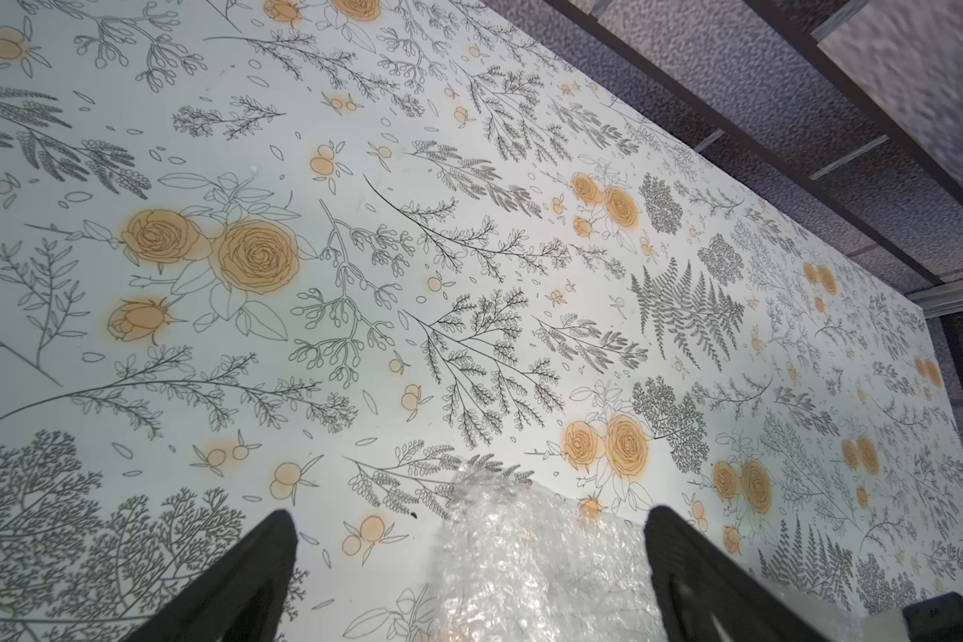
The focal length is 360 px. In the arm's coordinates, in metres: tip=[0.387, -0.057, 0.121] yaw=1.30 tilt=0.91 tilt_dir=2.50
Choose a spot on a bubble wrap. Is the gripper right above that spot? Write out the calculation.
Bubble wrap: pixel (544, 571)
Spot straight below the gripper: (380, 495)
Error right in the picture: about 0.096 m
Error up in the picture: about -0.041 m
Picture right, in the arm's axes = (cos(yaw), sin(yaw)) = (cos(1.30), sin(1.30)) = (0.267, 0.964)
Picture up, in the arm's axes = (-sin(yaw), cos(yaw)) = (-0.964, 0.267)
Move = error right * picture right + error up * picture up = 0.096 * (0.267, 0.964) + (-0.041) * (-0.964, 0.267) = (0.065, 0.082) m
Goal = tip + move = (0.387, -0.057) + (0.065, 0.082) = (0.452, 0.025) m
Distance to move = sqrt(0.065^2 + 0.082^2) = 0.105 m
Lined up (within 0.02 m)? 0.105 >= 0.02, so no
